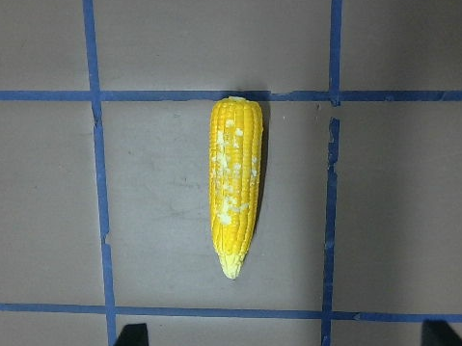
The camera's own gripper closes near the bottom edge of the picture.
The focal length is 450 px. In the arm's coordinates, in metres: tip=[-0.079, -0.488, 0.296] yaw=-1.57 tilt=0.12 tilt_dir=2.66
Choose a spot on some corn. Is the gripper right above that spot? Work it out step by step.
Corn: at (236, 119)
Going straight down, the gripper lands at: (275, 164)
Error right in the image ≈ -0.035 m
Error up in the image ≈ 0.051 m
Image right, in the arm's axes = (cos(yaw), sin(yaw)) = (cos(-1.57), sin(-1.57)) = (0.001, -1.000)
Image up, in the arm's axes = (-sin(yaw), cos(yaw)) = (1.000, 0.001)
Move = error right × image right + error up × image up = -0.035 × (0.001, -1.000) + 0.051 × (1.000, 0.001) = (0.051, 0.035) m
New position = tip + move = (-0.079, -0.488) + (0.051, 0.035) = (-0.028, -0.453) m
Distance to move = √(0.051² + 0.035²) = 0.062 m
Lined up (within 0.02 m)? 0.062 ≥ 0.02, so no
